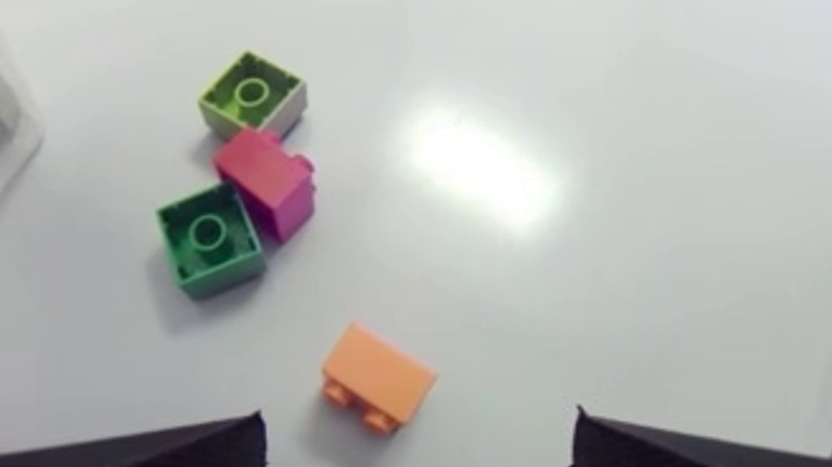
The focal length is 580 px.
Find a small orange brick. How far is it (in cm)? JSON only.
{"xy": [379, 376], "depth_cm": 17.5}
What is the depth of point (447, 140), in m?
0.238
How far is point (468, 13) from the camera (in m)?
0.263
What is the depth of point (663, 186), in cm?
24.5
